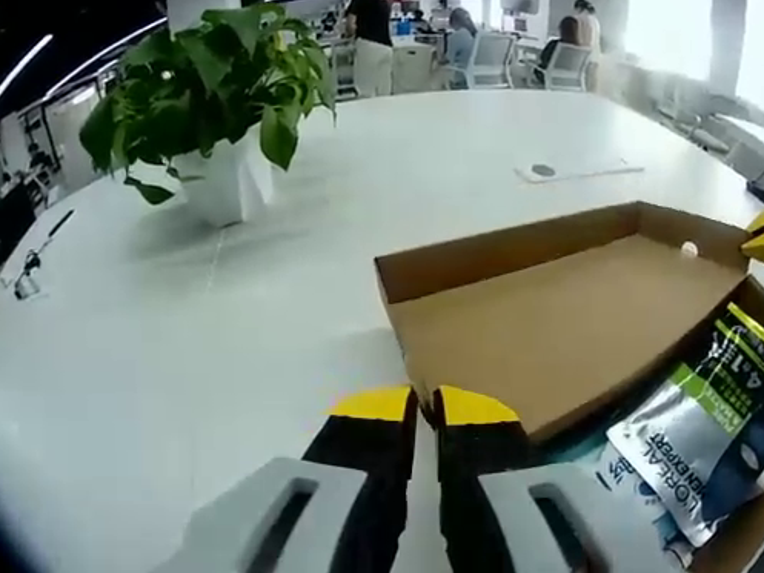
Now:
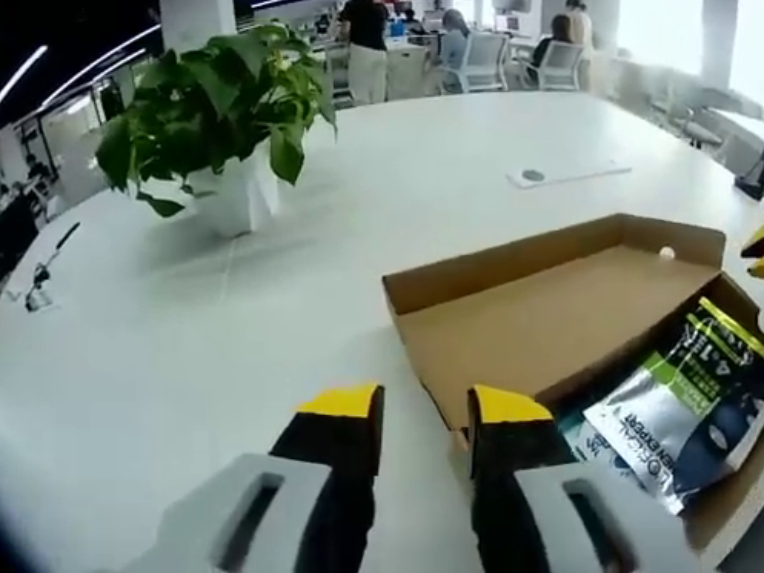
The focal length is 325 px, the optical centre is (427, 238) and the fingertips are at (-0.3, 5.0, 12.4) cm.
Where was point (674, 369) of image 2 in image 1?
[703, 382]
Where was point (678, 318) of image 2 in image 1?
[708, 326]
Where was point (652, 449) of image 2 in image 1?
[681, 473]
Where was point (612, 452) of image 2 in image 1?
[637, 477]
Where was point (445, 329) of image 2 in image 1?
[445, 321]
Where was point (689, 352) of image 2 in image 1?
[719, 363]
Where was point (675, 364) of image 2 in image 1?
[705, 377]
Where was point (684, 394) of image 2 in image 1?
[715, 409]
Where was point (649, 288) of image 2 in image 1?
[669, 285]
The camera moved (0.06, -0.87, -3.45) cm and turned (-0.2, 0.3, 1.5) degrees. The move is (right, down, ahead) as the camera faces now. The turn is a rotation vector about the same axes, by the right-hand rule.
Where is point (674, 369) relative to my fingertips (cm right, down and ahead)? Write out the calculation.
In image 1: (703, 382)
Lens distortion: too large to triangulate
Estimated depth ≈ 18.3 cm
Right of the camera ≈ 19.3 cm
Down from the camera ≈ 10.2 cm
Offset = (right, down, depth) − fingertips = (19.3, 10.2, 18.3) − (-0.3, 5.0, 12.4) = (19.6, 5.2, 5.9) cm
If I closed now, would that point be between the fingertips? no
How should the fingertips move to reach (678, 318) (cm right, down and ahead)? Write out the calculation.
In image 1: (708, 326)
Lens distortion: too large to triangulate
Estimated depth ≈ 21.2 cm
Right of the camera ≈ 21.7 cm
Down from the camera ≈ 7.0 cm
Offset = (right, down, depth) − fingertips = (21.7, 7.0, 21.2) − (-0.3, 5.0, 12.4) = (22.0, 2.0, 8.8) cm
If I closed now, would that point be between the fingertips? no
